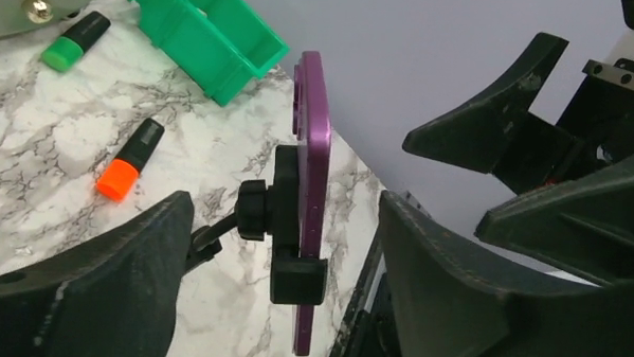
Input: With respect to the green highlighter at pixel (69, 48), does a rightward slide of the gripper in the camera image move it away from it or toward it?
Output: Away from it.
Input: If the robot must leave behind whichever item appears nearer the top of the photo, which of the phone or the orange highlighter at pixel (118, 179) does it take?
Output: The orange highlighter.
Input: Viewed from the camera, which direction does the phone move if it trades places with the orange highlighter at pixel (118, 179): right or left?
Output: Left.
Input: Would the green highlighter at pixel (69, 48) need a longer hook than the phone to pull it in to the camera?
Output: Yes.
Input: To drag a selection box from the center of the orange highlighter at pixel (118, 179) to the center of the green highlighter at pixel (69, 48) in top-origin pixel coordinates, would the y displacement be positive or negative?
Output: Negative.
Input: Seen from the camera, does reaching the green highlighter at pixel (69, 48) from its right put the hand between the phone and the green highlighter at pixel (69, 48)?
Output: Yes.
